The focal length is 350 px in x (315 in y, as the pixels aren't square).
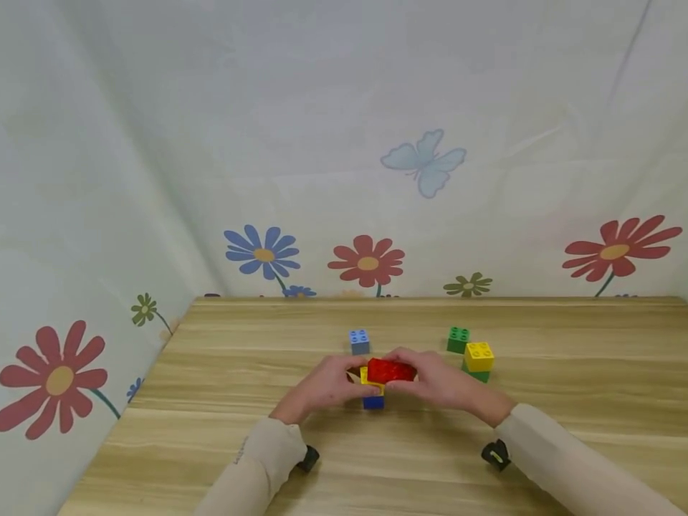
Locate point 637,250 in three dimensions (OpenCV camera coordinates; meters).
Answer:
(0.504, -0.014, 0.636)

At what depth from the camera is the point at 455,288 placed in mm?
741

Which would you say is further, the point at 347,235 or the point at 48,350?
the point at 347,235

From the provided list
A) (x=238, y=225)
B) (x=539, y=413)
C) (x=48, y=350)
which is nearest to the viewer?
(x=539, y=413)

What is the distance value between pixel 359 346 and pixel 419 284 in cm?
20.2

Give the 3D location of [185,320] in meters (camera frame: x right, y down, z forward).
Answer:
(-0.350, 0.152, 0.754)

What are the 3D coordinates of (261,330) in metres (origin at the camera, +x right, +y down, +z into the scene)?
(-0.170, 0.164, 0.708)

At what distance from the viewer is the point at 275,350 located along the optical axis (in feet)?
2.17

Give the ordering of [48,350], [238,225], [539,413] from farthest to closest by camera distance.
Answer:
[238,225]
[48,350]
[539,413]

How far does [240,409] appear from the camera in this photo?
55.8 centimetres

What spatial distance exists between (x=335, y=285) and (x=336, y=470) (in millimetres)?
377

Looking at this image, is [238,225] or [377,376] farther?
[238,225]

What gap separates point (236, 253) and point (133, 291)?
0.664ft

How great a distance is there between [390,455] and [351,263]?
1.192 ft

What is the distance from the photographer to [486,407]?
42.5cm

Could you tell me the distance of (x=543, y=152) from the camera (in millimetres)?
525

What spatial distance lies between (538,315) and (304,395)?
1.611 ft

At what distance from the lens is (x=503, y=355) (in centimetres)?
62.4

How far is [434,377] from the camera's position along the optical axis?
0.46 m

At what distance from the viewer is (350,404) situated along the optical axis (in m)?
0.55

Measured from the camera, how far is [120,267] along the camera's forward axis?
589mm

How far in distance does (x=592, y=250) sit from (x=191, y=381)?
755 mm

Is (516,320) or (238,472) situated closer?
(238,472)
